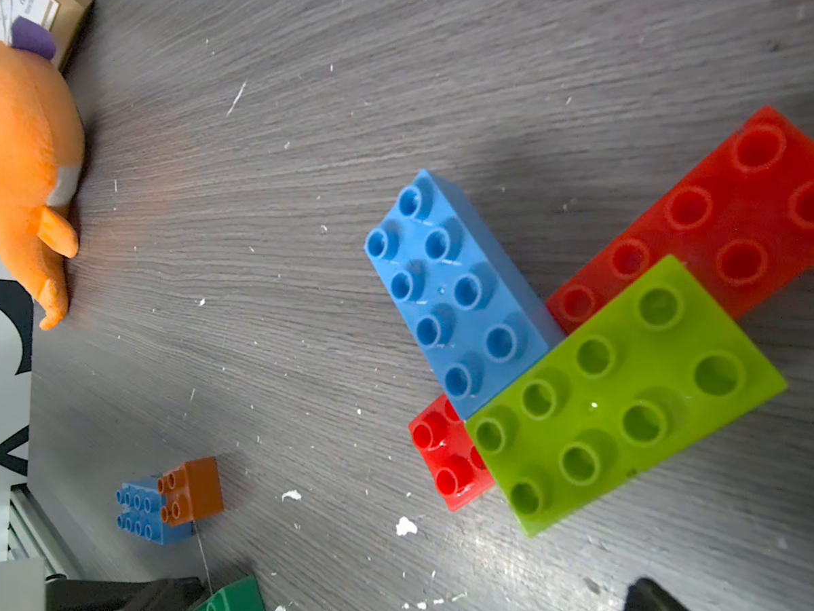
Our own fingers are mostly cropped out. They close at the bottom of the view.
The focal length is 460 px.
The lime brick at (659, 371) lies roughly 6.7 centimetres from the fingertips.
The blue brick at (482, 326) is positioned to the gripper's right.
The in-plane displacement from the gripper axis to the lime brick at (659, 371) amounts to 5.0 centimetres right and 4.1 centimetres up.
